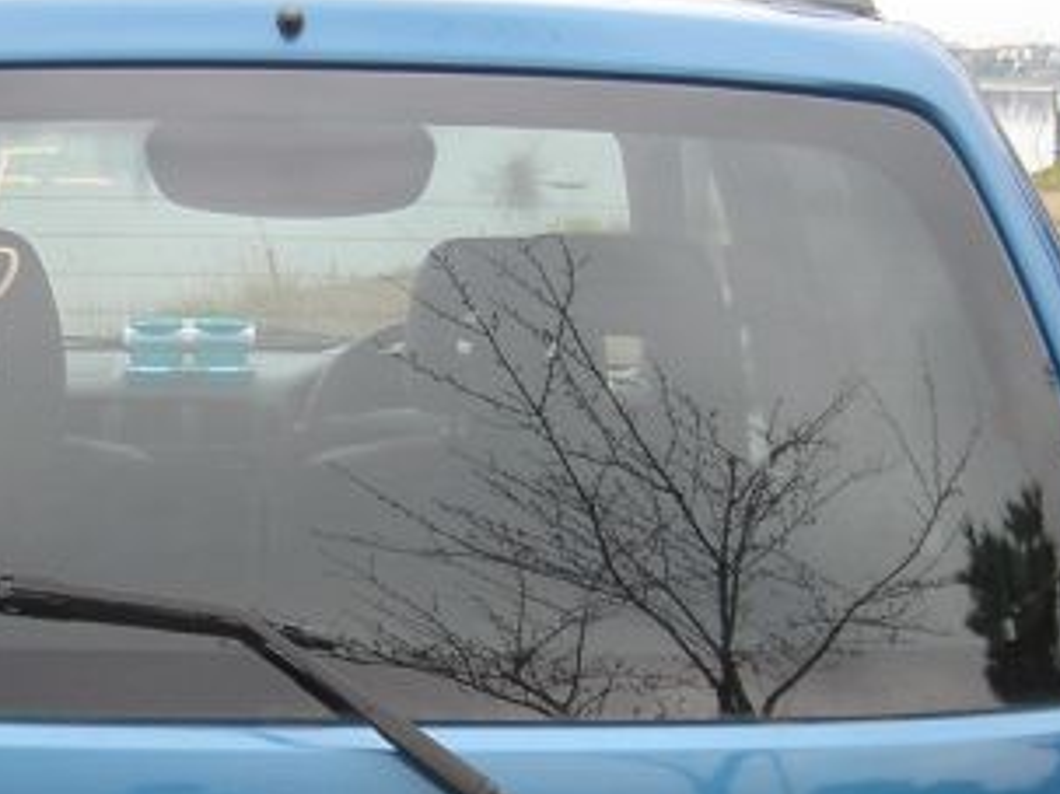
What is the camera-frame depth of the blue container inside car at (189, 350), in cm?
266.4
